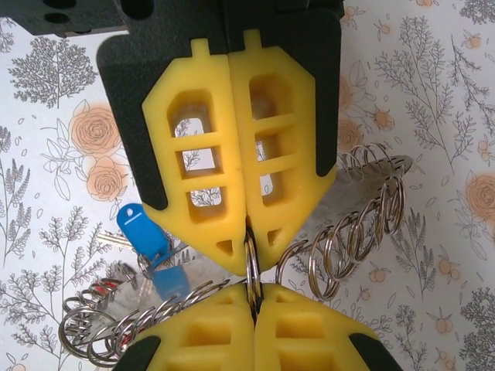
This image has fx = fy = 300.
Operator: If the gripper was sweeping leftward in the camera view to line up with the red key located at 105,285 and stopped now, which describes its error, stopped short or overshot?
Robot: Stopped short
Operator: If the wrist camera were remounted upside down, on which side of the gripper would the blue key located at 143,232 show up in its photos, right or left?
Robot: Right
